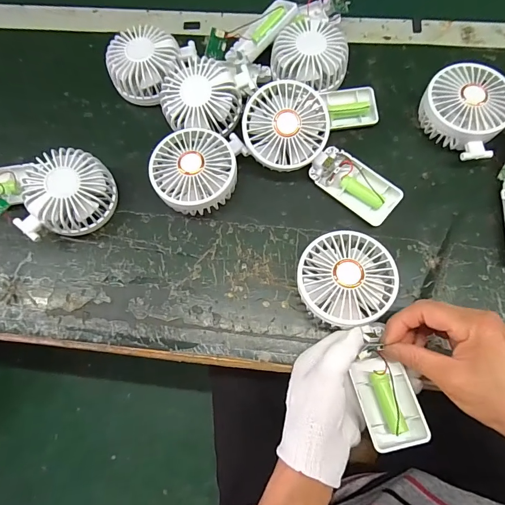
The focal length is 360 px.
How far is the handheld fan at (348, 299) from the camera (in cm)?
31.0
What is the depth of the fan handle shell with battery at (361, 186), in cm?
37.8
